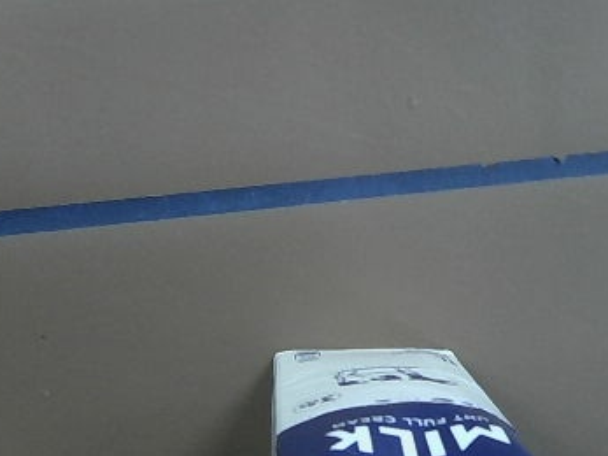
the depth at the spot at pixel (x=591, y=106)? Roughly 0.332 m from the viewpoint.
Can you tell how far the spot at pixel (x=440, y=93) is from the camera? 0.331 m or so.
How far away does the spot at pixel (x=358, y=309) sit from the point where this was shot? It's roughly 0.336 m from the lens.
How far away from the viewer does the spot at pixel (x=503, y=220) sit? It's about 0.335 m away.
